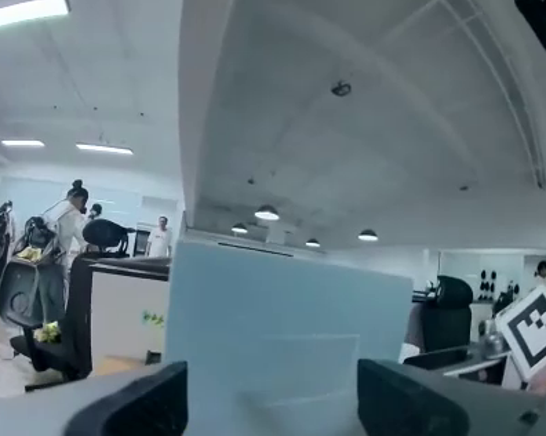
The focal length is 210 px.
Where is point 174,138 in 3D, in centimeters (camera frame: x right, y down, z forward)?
(-211.7, -179.2, 431.7)

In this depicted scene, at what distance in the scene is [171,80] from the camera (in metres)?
2.950

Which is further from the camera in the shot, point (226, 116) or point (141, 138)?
point (141, 138)

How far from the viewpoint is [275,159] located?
4.348m

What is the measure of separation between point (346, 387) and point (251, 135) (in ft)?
13.102

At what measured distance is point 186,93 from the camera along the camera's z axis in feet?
4.532

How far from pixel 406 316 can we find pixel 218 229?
6760 millimetres

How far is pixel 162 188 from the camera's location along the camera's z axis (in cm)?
469.7

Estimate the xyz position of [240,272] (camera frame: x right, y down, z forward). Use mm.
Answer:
(-23, 38, 141)

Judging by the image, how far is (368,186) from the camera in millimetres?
4781

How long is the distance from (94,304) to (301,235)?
6994mm

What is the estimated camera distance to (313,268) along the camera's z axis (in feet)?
0.522

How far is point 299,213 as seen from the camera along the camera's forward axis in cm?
654.2

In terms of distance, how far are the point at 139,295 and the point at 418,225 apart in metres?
6.254

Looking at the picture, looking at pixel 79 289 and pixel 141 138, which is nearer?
pixel 79 289

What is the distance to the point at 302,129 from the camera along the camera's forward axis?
3467mm

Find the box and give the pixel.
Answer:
[272,326]

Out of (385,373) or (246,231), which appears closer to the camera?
(385,373)
